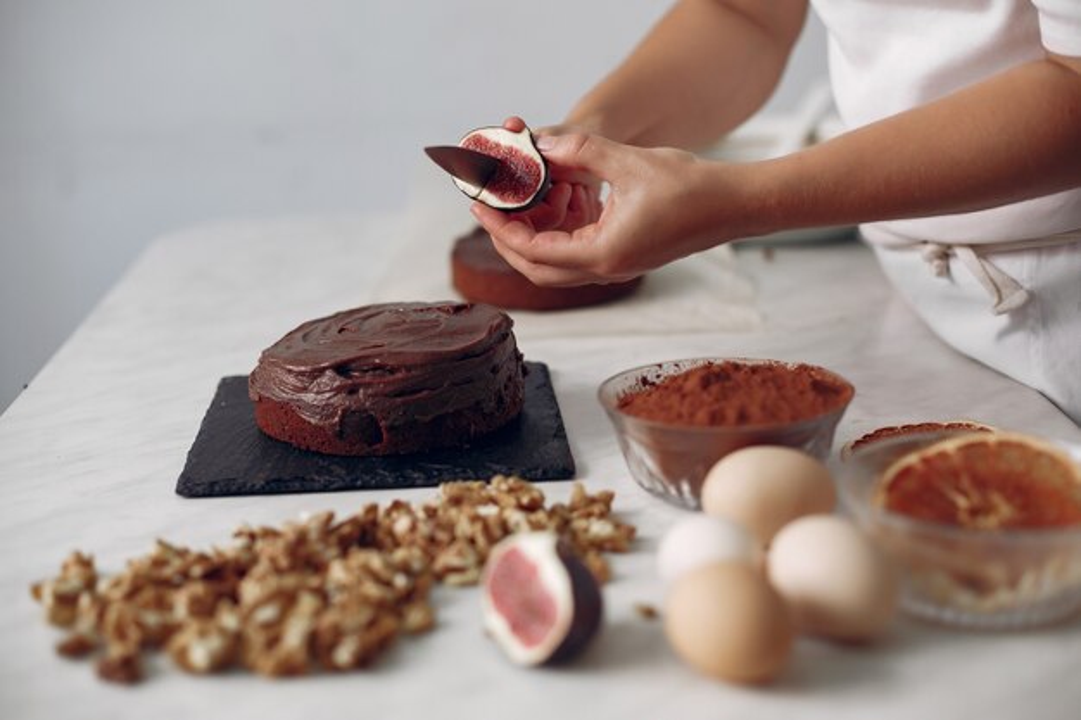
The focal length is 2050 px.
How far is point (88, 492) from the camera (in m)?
0.995
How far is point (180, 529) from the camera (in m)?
0.943
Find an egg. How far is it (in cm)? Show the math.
Position in the image: (767, 489)
Endpoints: (701, 491), (833, 486)
Span in the image = √((833 - 701)² + (491 - 486)²) = 132 px
True span ≈ 5.6 cm
Distance from the camera = focal length · true span / span in the image = 2050 · 5.6 / 132 = 87.0 cm
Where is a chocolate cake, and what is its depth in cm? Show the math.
Position in the image: (391, 378)
Endpoints: (249, 392), (518, 365)
Span in the image = √((518 - 249)² + (392 - 365)²) = 270 px
True span ≈ 13.4 cm
Distance from the camera = focal length · true span / span in the image = 2050 · 13.4 / 270 = 101.7 cm
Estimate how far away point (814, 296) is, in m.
1.326
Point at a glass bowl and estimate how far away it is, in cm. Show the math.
Position in the image: (698, 444)
Endpoints: (617, 437), (840, 418)
Span in the image = √((840 - 617)² + (437 - 418)²) = 224 px
True span ≈ 10.1 cm
Distance from the camera = focal length · true span / span in the image = 2050 · 10.1 / 224 = 92.4 cm
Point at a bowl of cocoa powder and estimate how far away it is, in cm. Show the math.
Position in the image: (717, 415)
Endpoints: (615, 430), (853, 394)
Span in the image = √((853 - 615)² + (430 - 394)²) = 241 px
True span ≈ 11.0 cm
Distance from the camera = focal length · true span / span in the image = 2050 · 11.0 / 241 = 93.6 cm
